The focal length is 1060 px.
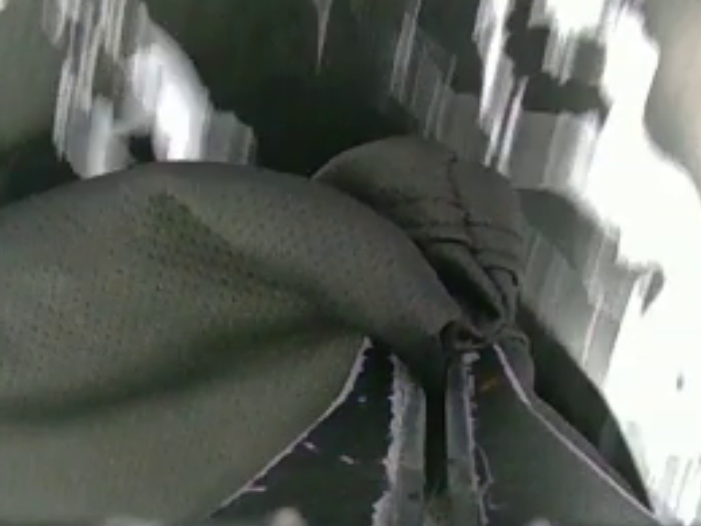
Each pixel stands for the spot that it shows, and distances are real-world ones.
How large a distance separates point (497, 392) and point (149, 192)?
0.065 metres

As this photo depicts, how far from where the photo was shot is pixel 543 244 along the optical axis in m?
0.168

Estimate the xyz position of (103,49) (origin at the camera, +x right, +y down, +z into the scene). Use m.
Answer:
(-0.037, -0.032, 0.163)

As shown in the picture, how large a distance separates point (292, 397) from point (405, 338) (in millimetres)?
34

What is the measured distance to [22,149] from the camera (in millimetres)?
168

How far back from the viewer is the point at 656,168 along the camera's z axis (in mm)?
163

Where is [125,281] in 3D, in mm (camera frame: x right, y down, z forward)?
(-33, 3, 160)

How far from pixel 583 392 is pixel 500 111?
0.050 metres

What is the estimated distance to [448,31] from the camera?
0.158 m

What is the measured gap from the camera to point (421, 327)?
0.134 metres

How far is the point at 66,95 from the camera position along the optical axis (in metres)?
0.165

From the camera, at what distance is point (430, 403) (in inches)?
4.47

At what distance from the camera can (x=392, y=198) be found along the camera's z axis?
155mm

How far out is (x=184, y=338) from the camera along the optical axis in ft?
0.536

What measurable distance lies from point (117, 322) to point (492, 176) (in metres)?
0.061

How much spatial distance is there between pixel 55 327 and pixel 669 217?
0.317 feet

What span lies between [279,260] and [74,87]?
0.149ft

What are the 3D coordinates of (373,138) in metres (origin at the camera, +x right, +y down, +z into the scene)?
(0.004, -0.019, 0.164)
